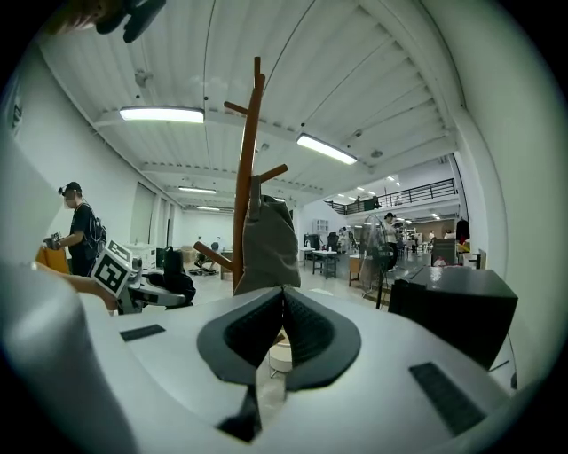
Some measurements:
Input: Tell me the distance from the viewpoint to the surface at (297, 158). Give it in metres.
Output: The z-distance from the camera to the surface at (297, 158) is 2.72 m.
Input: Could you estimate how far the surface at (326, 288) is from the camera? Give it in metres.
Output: The surface at (326, 288) lies at roughly 2.93 m from the camera.
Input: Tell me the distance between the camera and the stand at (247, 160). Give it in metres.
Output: The photo places the stand at (247, 160) at a depth of 0.26 m.
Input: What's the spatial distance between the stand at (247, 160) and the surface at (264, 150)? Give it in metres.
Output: As the crow flies, the stand at (247, 160) to the surface at (264, 150) is 2.59 m.
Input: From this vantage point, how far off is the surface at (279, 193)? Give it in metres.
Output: The surface at (279, 193) appears at a camera distance of 4.67 m.
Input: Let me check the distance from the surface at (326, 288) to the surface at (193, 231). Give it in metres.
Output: Measured point to point, the surface at (326, 288) and the surface at (193, 231) are 5.23 m apart.
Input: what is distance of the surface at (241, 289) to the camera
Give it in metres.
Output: Judging by eye, the surface at (241, 289) is 0.19 m from the camera.
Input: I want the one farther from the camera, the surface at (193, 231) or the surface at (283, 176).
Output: Seen from the camera, of the surface at (193, 231) and the surface at (283, 176) the further one is the surface at (193, 231).
